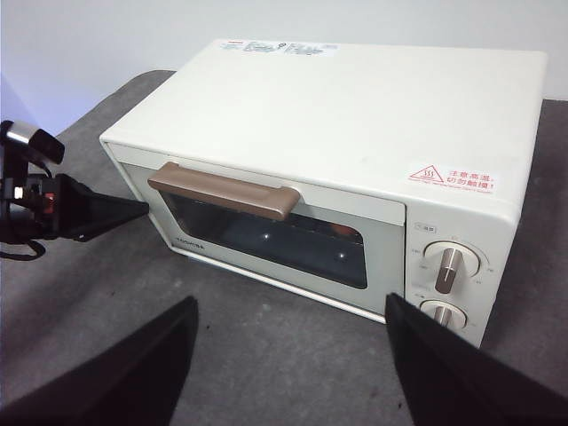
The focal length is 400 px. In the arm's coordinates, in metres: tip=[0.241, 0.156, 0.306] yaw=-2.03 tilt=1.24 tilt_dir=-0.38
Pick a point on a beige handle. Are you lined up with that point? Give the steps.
Beige handle: at (272, 203)
Where the gripper would land if lowered vertically: (335, 417)
Error right in the picture ≈ -0.034 m
Error up in the picture ≈ 0.153 m
Picture right, in the arm's axes = (cos(yaw), sin(yaw)) = (cos(-2.03), sin(-2.03)) = (-0.443, -0.896)
Picture up, in the arm's axes = (-sin(yaw), cos(yaw)) = (0.896, -0.443)
Move = error right * picture right + error up * picture up = -0.034 * (-0.443, -0.896) + 0.153 * (0.896, -0.443) = (0.152, -0.037) m
Goal = tip + move = (0.241, 0.156) + (0.152, -0.037) = (0.393, 0.119) m
Distance to move = sqrt(0.152^2 + (-0.037)^2) = 0.156 m
Lined up (within 0.02 m)? 0.156 >= 0.02, so no
